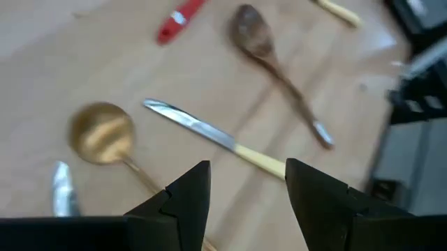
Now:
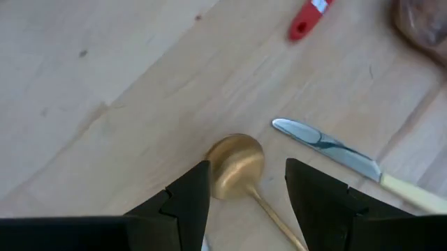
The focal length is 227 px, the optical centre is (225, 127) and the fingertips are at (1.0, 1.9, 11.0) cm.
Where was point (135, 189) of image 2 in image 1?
out of view
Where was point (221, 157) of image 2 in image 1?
[91, 125]
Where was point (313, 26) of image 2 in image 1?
[176, 33]
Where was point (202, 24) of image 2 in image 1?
[81, 20]
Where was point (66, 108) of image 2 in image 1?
out of view
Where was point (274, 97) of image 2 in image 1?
[144, 83]
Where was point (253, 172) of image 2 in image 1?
[125, 142]
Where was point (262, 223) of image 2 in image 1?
[136, 188]
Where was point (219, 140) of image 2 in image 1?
[89, 109]
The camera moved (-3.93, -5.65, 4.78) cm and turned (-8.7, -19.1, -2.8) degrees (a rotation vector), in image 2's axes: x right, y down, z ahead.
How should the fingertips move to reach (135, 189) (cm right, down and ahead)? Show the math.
Same point in image 1: out of view, so can't triangulate
Depth by eye ~ 16.0 cm
Right of the camera = (x - centre x) * depth / focal length = (135 - 225) * 16.0 / 227 = -6.3 cm
Down from the camera = (y - centre y) * depth / focal length = (189 - 127) * 16.0 / 227 = 4.4 cm
From the fingertips = (right, down, depth) - fingertips = (-6.3, 4.4, 16.0) - (1.0, 1.9, 11.0) = (-7.3, 2.5, 5.0) cm
Would the fingertips close on that exact spot? no
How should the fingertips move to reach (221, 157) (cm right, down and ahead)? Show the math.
Same point in image 1: (91, 125)
Lens distortion: small
Without the rotation = (91, 125) rotated by (8.7, 19.1, 2.8) degrees = (179, 88)
Parallax in y = 88 - 157 = -69 px
Pixels from centre = 88 - 127 = -39 px
Depth = (focal length * move down - pixels from centre * move ahead) / parallax = (227 * (-5.65) - (-39) * 4.78) / (-69) = (-1282.55 - (-186.42)) / (-69) = -1096.13 / (-69) = 15.9 cm
Right of the camera = (x - centre x) * depth / focal length = (221 - 225) * 15.9 / 227 = -0.3 cm
Down from the camera = (y - centre y) * depth / focal length = (157 - 127) * 15.9 / 227 = 2.1 cm
From the fingertips = (right, down, depth) - fingertips = (-0.3, 2.1, 15.9) - (1.0, 1.9, 11.0) = (-1.3, 0.2, 4.9) cm
Would the fingertips close on that exact spot? no
